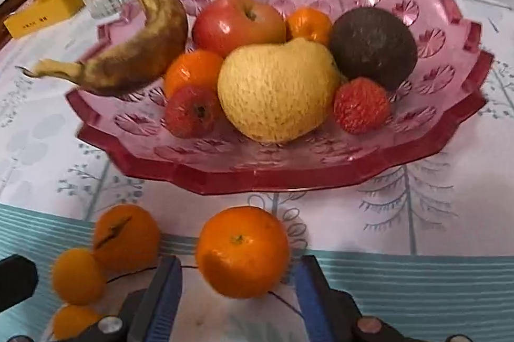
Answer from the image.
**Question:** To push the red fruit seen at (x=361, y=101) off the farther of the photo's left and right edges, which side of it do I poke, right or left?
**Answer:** right

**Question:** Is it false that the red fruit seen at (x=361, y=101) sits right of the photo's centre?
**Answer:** no

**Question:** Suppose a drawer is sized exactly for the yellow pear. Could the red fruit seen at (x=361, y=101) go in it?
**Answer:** yes

